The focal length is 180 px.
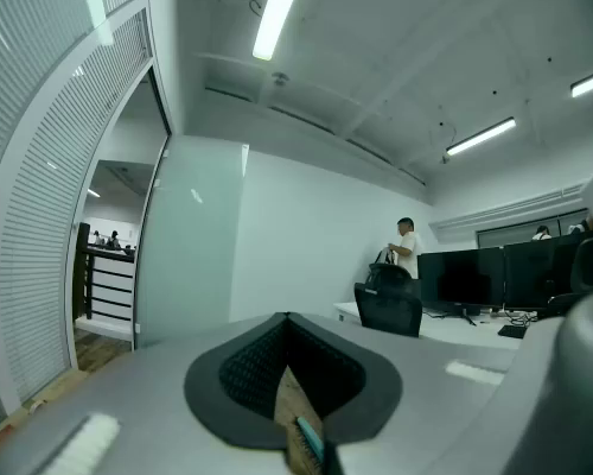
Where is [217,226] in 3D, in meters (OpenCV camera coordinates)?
(-0.778, -0.107, 1.655)

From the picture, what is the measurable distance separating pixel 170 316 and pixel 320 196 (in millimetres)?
2301

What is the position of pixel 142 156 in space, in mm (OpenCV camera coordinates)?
(-1987, -1038, 1706)

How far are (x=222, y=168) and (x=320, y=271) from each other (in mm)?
1715

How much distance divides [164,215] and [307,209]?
1.699 meters

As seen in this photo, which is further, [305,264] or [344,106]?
[344,106]

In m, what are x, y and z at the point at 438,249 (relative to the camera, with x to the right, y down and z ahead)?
(3.339, 0.331, 3.636)

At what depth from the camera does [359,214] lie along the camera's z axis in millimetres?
2741

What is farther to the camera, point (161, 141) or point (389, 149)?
point (389, 149)

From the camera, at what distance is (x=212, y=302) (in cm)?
154.1

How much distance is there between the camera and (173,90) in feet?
4.002

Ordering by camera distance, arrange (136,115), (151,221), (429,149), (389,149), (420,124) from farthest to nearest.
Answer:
(389,149) > (429,149) > (420,124) > (136,115) > (151,221)

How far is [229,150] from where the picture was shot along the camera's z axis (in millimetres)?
1760

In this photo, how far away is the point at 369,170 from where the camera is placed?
3.215m

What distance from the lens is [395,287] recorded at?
831 millimetres

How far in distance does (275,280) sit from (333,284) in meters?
0.812

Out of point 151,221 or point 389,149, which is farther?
point 389,149

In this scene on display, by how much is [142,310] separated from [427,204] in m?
5.433

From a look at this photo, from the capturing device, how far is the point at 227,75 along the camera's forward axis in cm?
208.8

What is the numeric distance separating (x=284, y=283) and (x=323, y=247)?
0.707 metres

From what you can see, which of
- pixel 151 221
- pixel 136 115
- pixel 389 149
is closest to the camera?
pixel 151 221

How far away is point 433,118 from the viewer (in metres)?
2.270

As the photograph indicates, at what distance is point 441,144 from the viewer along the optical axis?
2.526 m
